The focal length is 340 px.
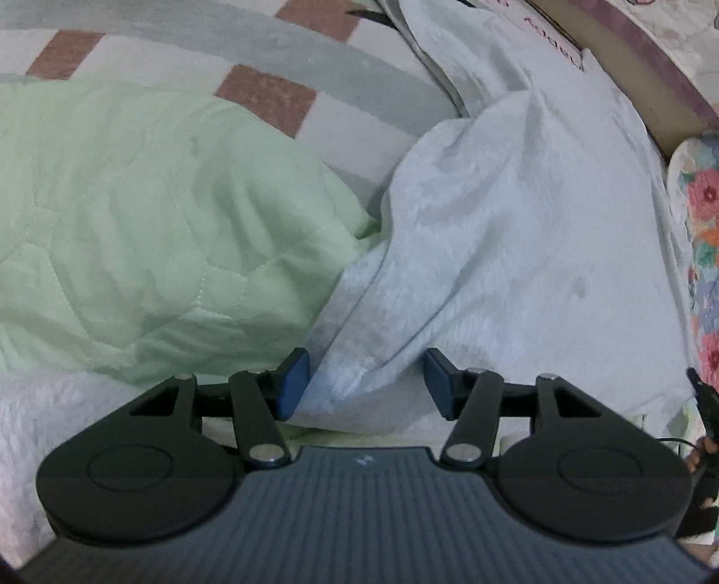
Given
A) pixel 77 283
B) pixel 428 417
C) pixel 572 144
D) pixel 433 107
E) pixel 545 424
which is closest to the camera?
pixel 545 424

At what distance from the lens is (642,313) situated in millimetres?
319

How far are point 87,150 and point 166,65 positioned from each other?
3.35 inches

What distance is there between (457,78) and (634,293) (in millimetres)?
327

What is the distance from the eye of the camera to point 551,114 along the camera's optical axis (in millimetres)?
289

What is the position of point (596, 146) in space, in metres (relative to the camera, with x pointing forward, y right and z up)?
(0.324, 0.302, 0.172)

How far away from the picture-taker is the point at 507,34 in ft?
0.93

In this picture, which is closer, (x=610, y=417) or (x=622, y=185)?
(x=610, y=417)

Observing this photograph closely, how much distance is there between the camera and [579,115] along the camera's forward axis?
0.32 m

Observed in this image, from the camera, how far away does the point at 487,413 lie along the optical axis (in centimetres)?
7.4

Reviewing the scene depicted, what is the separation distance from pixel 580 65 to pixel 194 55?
1.865 feet

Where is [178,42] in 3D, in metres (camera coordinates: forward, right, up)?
(0.162, -0.127, 0.167)

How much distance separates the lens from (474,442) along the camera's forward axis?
0.06 metres

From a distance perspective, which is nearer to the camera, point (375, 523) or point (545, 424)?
point (375, 523)

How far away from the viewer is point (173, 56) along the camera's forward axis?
0.16 m

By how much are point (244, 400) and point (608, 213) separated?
16.05 inches

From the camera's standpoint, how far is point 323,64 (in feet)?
0.69

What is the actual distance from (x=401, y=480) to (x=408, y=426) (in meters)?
0.11

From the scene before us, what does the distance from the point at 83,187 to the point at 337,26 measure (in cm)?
22.8

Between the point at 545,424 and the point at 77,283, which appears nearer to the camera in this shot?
the point at 545,424

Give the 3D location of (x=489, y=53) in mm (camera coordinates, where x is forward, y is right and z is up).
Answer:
(261, 130, 229)

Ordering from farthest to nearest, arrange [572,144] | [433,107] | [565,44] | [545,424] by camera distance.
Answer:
[565,44], [572,144], [433,107], [545,424]

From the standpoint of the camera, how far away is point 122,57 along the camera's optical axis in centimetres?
14.4
